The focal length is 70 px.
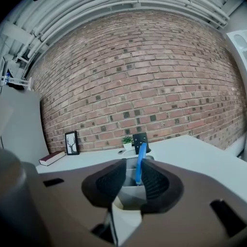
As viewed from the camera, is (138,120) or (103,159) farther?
(138,120)

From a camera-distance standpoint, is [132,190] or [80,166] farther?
[80,166]

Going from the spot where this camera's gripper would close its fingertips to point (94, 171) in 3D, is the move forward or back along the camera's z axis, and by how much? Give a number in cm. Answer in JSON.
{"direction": "back", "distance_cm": 3.7}

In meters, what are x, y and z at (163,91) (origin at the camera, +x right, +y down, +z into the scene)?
(0.281, -0.229, 0.452)

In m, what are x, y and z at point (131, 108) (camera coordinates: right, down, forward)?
(0.055, -0.104, 0.505)

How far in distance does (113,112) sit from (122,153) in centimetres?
29.0

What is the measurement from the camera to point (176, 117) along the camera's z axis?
45.4cm

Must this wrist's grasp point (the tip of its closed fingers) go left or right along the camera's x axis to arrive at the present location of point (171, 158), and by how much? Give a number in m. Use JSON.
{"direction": "right", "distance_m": 0.201}

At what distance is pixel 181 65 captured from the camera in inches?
15.48

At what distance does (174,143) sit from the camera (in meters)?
0.375

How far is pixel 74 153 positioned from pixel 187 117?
98.8 cm

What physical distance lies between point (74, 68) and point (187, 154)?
1.070 meters

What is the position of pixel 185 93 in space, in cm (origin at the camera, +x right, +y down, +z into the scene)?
(47.0, -23.6, 42.0)

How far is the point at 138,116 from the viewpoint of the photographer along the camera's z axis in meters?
0.501

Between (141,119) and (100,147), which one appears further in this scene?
(100,147)

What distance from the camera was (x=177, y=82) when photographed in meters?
0.423

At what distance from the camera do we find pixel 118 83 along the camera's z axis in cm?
49.9

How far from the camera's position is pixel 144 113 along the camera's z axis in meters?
0.492

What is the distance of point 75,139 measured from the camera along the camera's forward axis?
582 mm

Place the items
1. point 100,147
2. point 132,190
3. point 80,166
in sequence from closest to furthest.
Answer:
point 132,190 < point 80,166 < point 100,147

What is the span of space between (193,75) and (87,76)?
90.0cm

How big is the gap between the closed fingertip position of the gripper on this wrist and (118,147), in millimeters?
464

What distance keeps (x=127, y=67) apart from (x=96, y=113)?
42.6 centimetres

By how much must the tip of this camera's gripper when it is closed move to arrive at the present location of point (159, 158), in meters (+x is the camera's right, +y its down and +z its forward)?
(0.159, 0.111, 0.191)

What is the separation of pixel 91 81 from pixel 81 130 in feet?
1.364

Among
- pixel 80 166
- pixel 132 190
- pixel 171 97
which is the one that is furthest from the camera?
pixel 171 97

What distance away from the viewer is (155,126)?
487 millimetres
